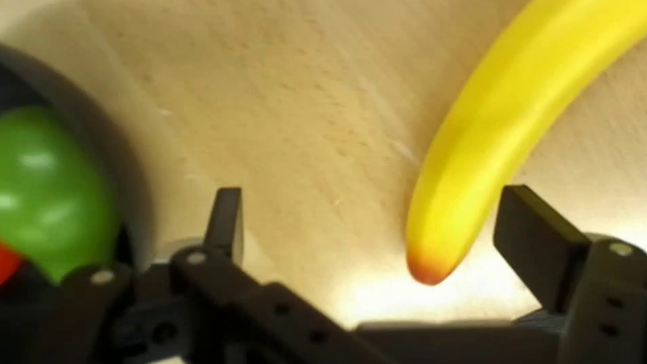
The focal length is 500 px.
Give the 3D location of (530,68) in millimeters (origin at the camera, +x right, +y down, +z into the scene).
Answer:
(72, -39, 177)

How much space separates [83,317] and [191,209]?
0.16 m

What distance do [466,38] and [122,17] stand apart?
0.15m

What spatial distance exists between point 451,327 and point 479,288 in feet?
0.53

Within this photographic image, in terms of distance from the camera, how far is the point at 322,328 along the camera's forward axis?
0.09 metres

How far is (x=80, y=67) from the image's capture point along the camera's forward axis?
23.1 centimetres

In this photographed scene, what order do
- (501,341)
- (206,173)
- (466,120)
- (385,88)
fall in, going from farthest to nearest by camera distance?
1. (206,173)
2. (385,88)
3. (466,120)
4. (501,341)

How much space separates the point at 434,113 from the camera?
223 millimetres

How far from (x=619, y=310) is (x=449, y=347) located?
31 millimetres

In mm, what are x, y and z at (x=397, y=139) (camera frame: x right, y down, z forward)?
(33, -19, 228)

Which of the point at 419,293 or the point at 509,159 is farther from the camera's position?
the point at 419,293

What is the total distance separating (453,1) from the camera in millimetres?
208

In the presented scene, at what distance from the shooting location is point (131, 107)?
23.5cm

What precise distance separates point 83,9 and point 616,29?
21.4 cm

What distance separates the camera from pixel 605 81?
8.40 inches

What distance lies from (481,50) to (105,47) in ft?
0.55

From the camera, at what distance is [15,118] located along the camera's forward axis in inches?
7.59

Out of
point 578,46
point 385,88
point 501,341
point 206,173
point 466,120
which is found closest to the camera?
point 501,341

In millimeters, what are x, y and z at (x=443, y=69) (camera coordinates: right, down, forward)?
(51, -48, 217)

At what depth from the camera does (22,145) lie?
0.19 m

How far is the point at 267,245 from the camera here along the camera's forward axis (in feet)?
0.83

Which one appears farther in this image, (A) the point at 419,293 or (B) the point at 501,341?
(A) the point at 419,293
